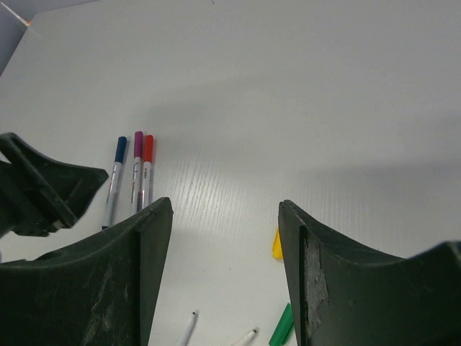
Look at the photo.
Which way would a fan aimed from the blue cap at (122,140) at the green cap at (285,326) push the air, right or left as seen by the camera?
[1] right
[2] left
[1]
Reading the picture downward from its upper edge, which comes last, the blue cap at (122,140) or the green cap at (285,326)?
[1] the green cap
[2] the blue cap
[1]
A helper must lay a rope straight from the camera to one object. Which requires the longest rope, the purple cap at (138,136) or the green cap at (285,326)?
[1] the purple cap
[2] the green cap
[1]
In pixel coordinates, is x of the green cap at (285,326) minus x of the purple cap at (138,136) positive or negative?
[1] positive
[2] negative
[1]
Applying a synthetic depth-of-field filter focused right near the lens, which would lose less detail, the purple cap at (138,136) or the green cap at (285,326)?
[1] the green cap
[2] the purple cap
[1]
